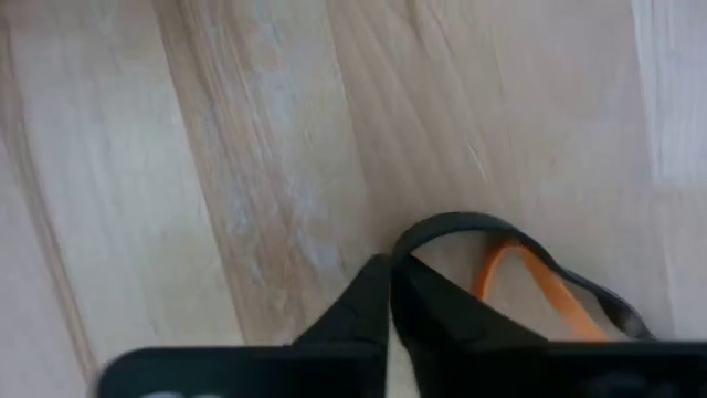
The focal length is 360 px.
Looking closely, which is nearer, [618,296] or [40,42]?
[40,42]

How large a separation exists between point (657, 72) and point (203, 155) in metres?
0.131

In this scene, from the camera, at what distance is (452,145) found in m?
0.100

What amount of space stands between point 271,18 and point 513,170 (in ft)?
0.256

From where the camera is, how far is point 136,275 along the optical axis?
94 millimetres

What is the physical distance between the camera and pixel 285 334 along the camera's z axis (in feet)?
0.328

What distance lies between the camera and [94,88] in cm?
8.9

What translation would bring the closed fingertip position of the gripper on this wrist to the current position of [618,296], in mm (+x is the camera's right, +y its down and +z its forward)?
(71, 10, 0)

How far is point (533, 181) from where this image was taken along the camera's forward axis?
10.3cm

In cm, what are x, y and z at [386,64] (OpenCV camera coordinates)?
(0.8, -3.7, 9.6)

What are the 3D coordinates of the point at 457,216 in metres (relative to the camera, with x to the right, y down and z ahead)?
(0.029, 0.004, 0.101)

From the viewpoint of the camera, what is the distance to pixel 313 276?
9.9cm

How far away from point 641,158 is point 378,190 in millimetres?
80

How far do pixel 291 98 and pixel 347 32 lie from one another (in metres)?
0.023

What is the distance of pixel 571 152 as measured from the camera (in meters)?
0.104

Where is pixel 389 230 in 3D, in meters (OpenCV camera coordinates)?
(0.009, 0.008, 0.100)

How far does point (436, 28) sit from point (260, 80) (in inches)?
1.94

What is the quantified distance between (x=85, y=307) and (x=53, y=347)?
0.014 m

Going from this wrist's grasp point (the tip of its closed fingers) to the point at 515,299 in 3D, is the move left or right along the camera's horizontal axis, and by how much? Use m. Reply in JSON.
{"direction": "right", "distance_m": 0.037}

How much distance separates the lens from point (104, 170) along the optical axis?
91 mm

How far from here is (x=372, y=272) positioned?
9.1cm

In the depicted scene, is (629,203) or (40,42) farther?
(629,203)

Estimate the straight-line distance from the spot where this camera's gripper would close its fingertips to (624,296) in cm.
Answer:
7.4

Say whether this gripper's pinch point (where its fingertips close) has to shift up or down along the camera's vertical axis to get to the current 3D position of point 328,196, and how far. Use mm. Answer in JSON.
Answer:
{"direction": "up", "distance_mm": 21}
